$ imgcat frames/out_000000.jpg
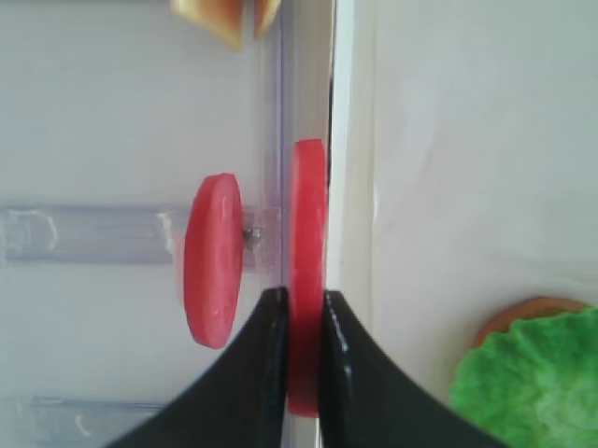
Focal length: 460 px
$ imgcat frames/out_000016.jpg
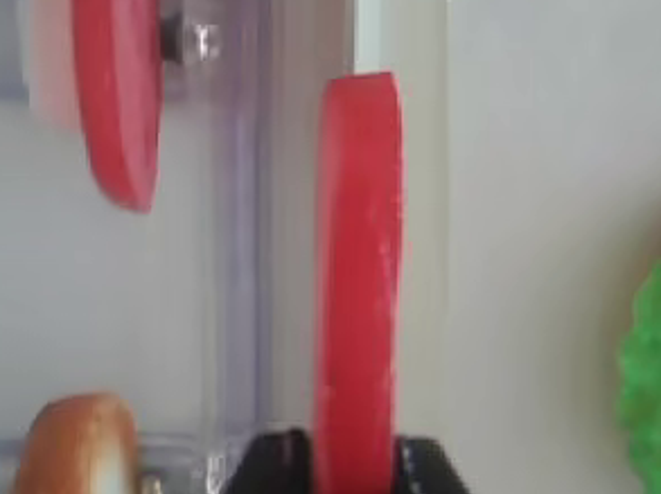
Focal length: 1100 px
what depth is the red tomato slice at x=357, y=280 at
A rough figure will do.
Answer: Roughly 0.10 m.
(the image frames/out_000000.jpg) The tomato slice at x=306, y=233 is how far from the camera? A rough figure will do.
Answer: It's about 0.10 m away.
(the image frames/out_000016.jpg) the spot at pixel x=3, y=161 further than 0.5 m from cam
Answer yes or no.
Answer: No.
